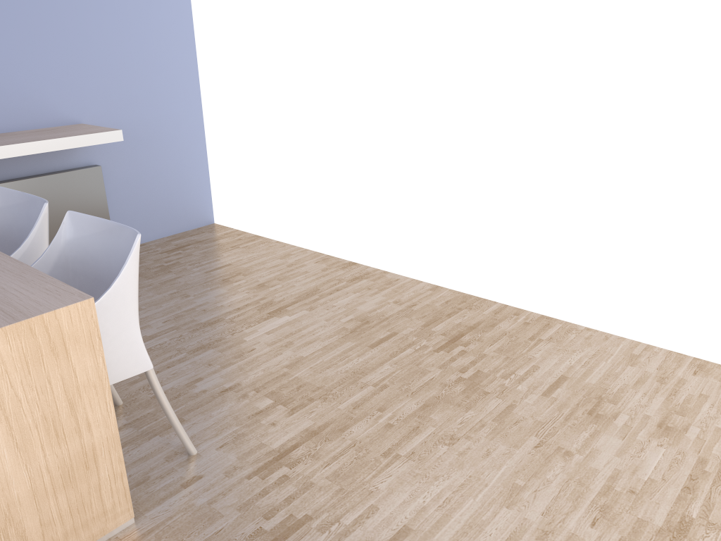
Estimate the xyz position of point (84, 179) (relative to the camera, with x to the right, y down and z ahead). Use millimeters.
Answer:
(-1678, -551, 3801)

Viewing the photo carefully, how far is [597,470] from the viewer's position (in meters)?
2.00

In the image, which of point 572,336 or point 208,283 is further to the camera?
point 208,283

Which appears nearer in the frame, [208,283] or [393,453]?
[393,453]

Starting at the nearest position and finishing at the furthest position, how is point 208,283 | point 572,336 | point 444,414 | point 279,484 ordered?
point 279,484 → point 444,414 → point 572,336 → point 208,283

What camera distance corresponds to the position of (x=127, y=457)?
6.93ft

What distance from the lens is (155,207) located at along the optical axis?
4.31m

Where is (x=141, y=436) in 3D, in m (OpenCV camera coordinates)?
(-0.78, 0.59, 2.22)

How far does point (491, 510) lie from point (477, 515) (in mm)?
53

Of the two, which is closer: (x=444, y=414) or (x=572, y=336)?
(x=444, y=414)

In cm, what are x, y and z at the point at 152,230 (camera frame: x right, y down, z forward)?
(-144, -28, 432)

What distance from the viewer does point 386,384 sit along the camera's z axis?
8.27 feet

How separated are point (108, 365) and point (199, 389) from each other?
2.36ft

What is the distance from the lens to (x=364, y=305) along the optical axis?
325 centimetres

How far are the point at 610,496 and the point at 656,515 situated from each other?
0.43 ft

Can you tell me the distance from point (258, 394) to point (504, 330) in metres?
1.20

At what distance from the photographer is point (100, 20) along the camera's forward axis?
3741mm

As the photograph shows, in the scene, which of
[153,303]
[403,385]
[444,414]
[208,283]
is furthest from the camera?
[208,283]

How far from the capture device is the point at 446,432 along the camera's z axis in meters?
2.21

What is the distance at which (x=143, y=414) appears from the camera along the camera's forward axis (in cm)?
235

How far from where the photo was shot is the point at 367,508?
186 centimetres

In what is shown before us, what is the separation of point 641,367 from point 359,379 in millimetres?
1181

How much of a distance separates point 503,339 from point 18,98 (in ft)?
9.63
